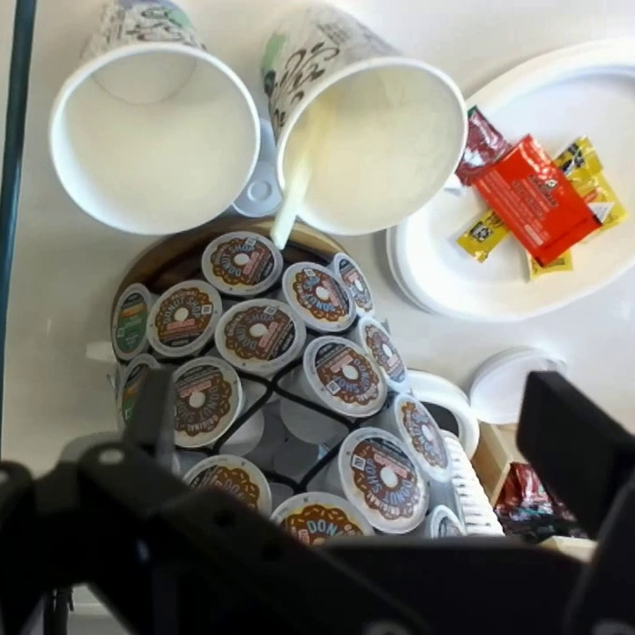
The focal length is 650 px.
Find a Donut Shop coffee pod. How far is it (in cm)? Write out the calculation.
Pixel: (184, 316)
Edge pixels: (167, 357), (199, 280)
Apparent size = √((199 − 167)² + (357 − 280)²) = 83 px
Physical size ≈ 4.9 cm
Depth = focal length × physical size / apparent size = 650 × 4.9 / 83 = 38.4 cm
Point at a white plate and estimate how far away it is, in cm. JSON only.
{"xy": [619, 91], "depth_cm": 41.0}
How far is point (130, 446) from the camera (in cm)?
11.9
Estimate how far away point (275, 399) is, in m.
0.316
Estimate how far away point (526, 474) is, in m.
0.629
